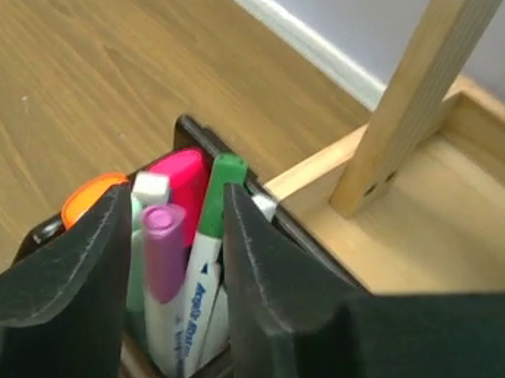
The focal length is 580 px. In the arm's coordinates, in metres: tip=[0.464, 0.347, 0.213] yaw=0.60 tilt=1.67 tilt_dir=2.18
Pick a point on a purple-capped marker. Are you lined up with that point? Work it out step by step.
Purple-capped marker: pixel (163, 235)
Spot straight below the gripper: (157, 310)
Error right in the picture ≈ 0.000 m
Error up in the picture ≈ 0.011 m
Picture right, in the arm's axes = (cos(yaw), sin(yaw)) = (cos(0.60), sin(0.60)) = (0.825, 0.565)
Picture up, in the arm's axes = (-sin(yaw), cos(yaw)) = (-0.565, 0.825)
Move = error right × picture right + error up × picture up = 0.000 × (0.825, 0.565) + 0.011 × (-0.565, 0.825) = (-0.006, 0.009) m
Goal = tip + move = (0.464, 0.347) + (-0.006, 0.009) = (0.458, 0.356) m
Distance to move = √((-0.006)² + 0.009²) = 0.011 m
Lined up (within 0.02 m)? 0.011 < 0.02, so yes
